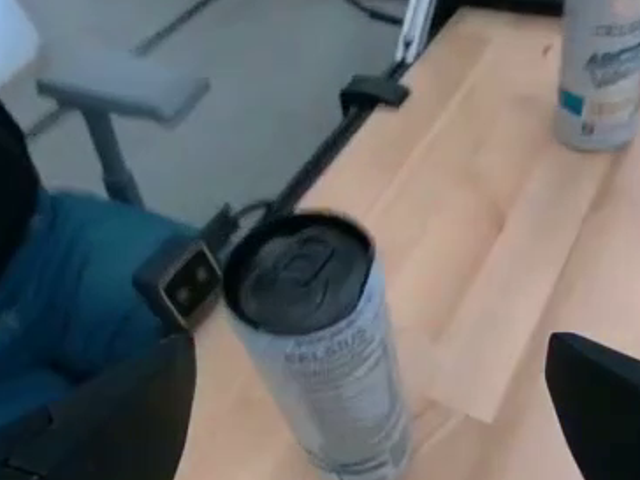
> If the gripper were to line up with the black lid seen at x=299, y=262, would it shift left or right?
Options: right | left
left
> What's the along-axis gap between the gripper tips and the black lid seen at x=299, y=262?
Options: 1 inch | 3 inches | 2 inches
3 inches
